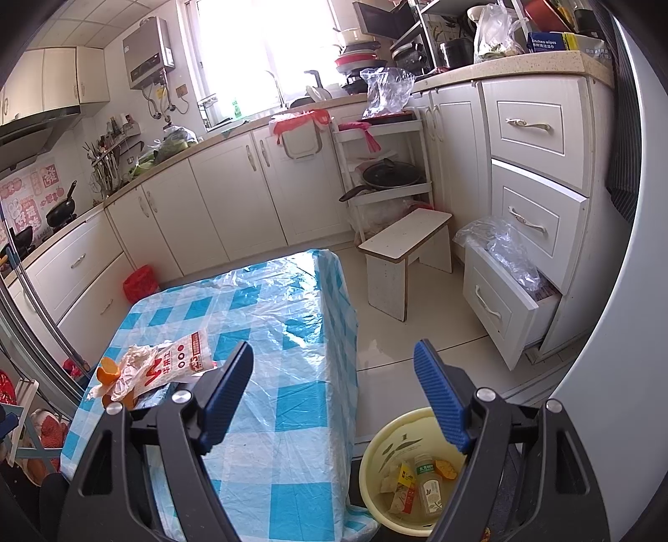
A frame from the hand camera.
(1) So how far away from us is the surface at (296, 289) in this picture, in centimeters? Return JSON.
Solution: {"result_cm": 41.3}
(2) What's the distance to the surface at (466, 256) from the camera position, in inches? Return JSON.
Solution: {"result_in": 27.0}
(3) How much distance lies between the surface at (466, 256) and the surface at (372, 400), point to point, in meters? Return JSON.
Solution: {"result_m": 0.496}
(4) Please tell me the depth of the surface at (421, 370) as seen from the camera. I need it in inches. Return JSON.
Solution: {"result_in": 4.2}
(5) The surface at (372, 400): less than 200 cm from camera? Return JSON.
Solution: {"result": true}
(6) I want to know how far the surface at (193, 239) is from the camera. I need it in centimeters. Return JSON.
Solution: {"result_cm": 133.2}
